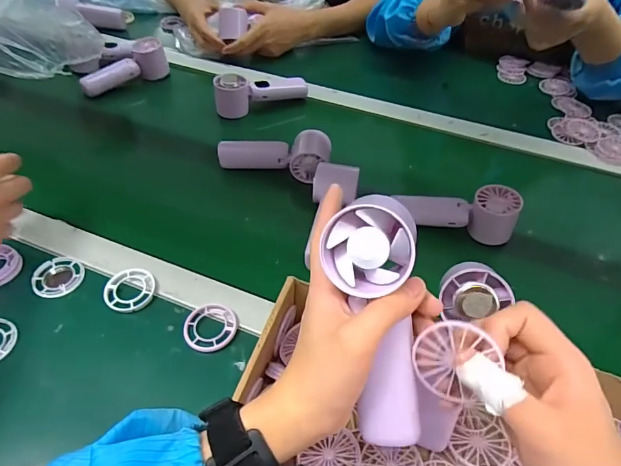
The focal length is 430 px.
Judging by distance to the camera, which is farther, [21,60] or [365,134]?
[365,134]

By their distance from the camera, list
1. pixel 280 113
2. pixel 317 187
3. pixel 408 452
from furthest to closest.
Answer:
pixel 280 113 → pixel 317 187 → pixel 408 452

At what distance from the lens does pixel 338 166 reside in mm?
550

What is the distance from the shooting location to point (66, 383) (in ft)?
1.354

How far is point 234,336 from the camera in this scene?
1.432 ft

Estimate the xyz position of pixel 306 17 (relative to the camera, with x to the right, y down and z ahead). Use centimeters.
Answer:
(-0.7, -42.5, 84.6)

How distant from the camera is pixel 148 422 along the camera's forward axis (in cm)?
27.5

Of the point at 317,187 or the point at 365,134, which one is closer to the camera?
the point at 317,187

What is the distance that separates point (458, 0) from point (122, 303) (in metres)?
0.602

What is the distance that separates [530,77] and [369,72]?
309mm

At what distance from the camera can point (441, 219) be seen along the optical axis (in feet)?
1.772

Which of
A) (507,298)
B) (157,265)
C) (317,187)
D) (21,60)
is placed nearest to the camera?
(21,60)

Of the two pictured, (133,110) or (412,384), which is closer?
(412,384)

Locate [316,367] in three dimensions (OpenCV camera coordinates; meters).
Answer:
(0.003, 0.077, 0.244)

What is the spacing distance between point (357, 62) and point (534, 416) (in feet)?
2.722

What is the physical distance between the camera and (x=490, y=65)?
856 millimetres

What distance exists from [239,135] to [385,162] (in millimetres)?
334

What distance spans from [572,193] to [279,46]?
25.47 inches

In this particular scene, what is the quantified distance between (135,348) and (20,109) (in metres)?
1.424

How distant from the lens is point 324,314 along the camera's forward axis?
0.259m

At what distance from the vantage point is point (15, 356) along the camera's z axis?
0.426 meters

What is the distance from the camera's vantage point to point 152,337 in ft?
1.450

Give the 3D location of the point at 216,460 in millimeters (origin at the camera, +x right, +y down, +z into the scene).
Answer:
(-52, 126, 237)
